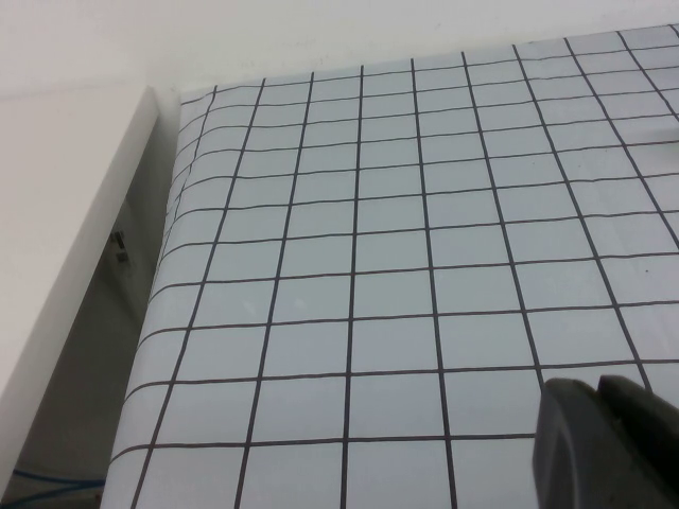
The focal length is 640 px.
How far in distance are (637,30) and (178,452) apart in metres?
0.593

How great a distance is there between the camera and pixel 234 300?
41.9cm

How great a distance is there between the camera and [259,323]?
0.399 meters

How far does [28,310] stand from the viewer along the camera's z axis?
43.4 centimetres

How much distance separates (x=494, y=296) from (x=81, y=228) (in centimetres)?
32.1

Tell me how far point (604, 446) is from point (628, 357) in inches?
11.08

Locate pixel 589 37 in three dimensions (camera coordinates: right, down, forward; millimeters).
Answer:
(247, -224, 652)

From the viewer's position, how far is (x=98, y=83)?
0.696 metres

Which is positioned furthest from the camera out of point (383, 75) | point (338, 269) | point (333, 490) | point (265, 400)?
point (383, 75)

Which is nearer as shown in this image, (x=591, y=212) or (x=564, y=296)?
(x=564, y=296)

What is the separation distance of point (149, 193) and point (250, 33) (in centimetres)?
23.9

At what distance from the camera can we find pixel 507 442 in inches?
12.34

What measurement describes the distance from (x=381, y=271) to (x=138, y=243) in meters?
0.472

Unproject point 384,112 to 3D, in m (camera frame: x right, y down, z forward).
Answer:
(0.038, -0.135, 0.589)

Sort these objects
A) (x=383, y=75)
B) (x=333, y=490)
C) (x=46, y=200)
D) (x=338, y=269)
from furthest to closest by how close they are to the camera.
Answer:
(x=383, y=75), (x=46, y=200), (x=338, y=269), (x=333, y=490)

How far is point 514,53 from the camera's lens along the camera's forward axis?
647mm

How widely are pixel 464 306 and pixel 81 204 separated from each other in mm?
327

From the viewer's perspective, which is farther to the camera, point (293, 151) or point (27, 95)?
point (27, 95)

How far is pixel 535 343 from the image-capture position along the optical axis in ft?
1.176

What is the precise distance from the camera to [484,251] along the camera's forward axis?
0.423 metres

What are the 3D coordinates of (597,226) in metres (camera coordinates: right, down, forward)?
(0.167, -0.022, 0.426)

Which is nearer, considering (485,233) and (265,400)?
(265,400)

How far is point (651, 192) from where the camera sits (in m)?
0.443
